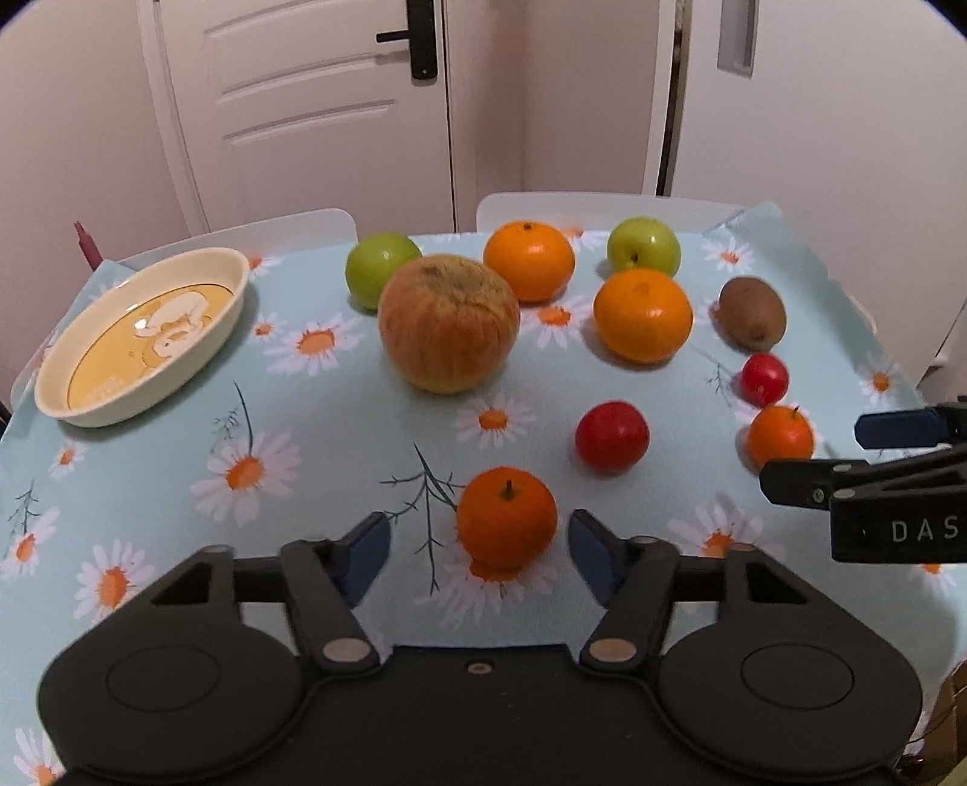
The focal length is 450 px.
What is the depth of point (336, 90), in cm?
88.5
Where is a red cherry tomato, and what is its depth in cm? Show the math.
Position in the image: (611, 435)
Edges: (584, 465), (639, 410)
Size in the image = √((639 - 584)² + (465 - 410)²) = 78 px
Physical size ≈ 3.4 cm
Distance = focal length · physical size / size in the image = 450 · 3.4 / 78 = 19.6 cm
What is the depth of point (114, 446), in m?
0.21
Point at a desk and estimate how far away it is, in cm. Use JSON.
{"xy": [338, 460], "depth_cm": 20.9}
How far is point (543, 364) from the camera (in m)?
0.25
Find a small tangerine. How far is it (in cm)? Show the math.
Position in the image: (506, 520)
Edges: (458, 541), (555, 503)
Size in the image = √((555 - 458)² + (541 - 503)²) = 104 px
Physical size ≈ 3.7 cm
Distance = focal length · physical size / size in the image = 450 · 3.7 / 104 = 16.0 cm
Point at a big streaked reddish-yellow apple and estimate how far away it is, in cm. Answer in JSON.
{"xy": [448, 323], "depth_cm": 19.3}
